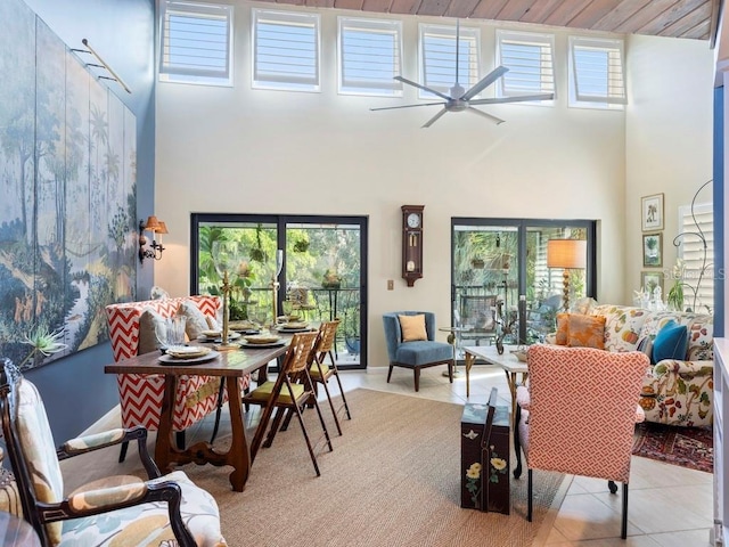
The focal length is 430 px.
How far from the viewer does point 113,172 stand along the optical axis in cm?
383

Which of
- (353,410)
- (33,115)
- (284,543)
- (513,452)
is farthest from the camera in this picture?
(353,410)

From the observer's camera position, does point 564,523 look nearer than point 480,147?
Yes

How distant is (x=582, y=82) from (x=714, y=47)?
4.57m

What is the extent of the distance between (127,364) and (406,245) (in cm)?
384

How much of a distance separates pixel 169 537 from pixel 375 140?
5.02 m

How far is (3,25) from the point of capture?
223 centimetres

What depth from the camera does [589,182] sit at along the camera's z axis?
6027 millimetres

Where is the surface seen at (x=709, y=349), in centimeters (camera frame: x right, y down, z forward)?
(299, 66, 374)

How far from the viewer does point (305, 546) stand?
2.05m

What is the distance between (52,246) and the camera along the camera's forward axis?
279cm

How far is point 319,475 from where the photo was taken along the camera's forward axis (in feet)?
9.00

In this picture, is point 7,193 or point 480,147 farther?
point 480,147

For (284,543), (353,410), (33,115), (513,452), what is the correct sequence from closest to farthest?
(284,543), (33,115), (513,452), (353,410)

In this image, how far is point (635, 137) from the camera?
235 inches

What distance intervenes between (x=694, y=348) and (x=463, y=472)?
9.18 feet

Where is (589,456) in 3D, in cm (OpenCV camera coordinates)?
(112, 91, 214)

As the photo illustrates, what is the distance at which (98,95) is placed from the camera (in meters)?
3.51

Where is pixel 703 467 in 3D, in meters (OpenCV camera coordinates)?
(2.26, 1.30, 2.87)

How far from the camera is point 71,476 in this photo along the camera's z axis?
8.98ft

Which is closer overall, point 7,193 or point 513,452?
point 7,193

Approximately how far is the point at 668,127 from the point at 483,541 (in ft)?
18.3

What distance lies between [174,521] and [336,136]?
4.93 meters
